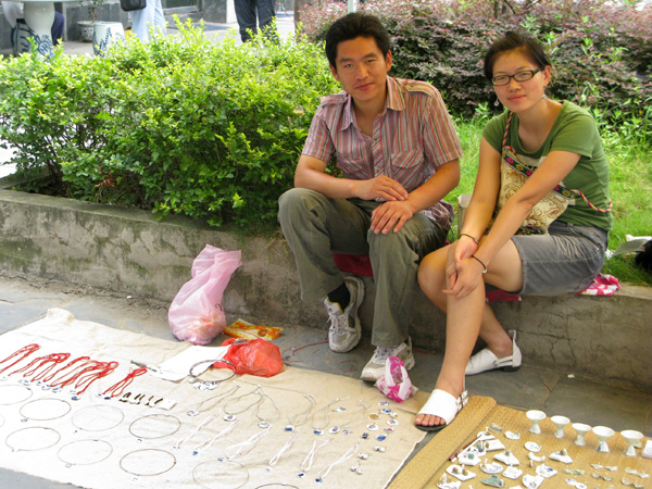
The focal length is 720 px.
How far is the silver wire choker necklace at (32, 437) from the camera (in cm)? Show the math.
Edge pixels: (4, 441), (60, 436)
True size ≈ 21.1 cm
Size in pixels = √((60 - 4)² + (441 - 436)²) = 56 px
Distance = focal length · true size / size in pixels = 720 · 21.1 / 56 = 271.3 cm
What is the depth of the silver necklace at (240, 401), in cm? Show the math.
Edge pixels: (223, 414), (263, 393)
True size ≈ 18.5 cm
Size in pixels = √((263 - 223)² + (414 - 393)²) = 45 px
Distance = focal length · true size / size in pixels = 720 · 18.5 / 45 = 296.0 cm
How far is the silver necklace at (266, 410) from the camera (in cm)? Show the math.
Edge pixels: (261, 387), (261, 427)
True size ≈ 16.1 cm
Size in pixels = 427 - 387 = 40 px
Distance = focal length · true size / size in pixels = 720 · 16.1 / 40 = 289.8 cm
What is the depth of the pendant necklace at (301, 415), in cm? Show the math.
Edge pixels: (313, 395), (286, 431)
True size ≈ 17.6 cm
Size in pixels = √((313 - 286)² + (431 - 395)²) = 45 px
Distance = focal length · true size / size in pixels = 720 · 17.6 / 45 = 281.6 cm
